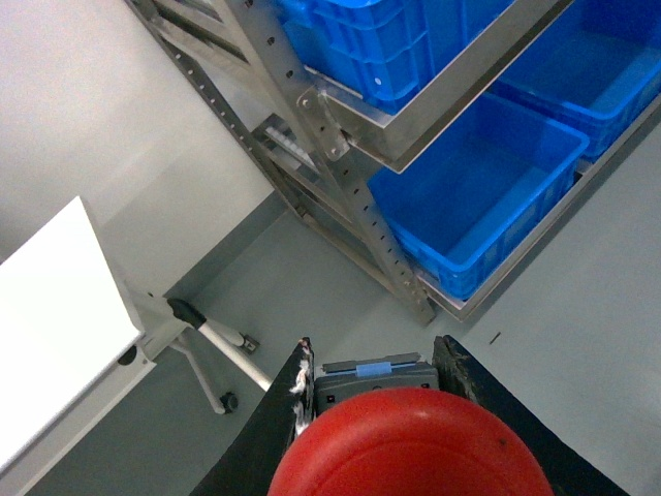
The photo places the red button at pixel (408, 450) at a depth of 6.1 centimeters.
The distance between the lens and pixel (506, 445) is 6.6 centimeters.
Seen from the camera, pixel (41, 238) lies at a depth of 84.5 centimeters.
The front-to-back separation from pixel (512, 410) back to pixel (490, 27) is 46.6 centimeters.
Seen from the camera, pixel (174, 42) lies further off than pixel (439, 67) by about 34.9 centimeters.
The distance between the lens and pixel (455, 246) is 99.3 centimeters.
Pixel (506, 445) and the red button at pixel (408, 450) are 1.7 centimeters apart.
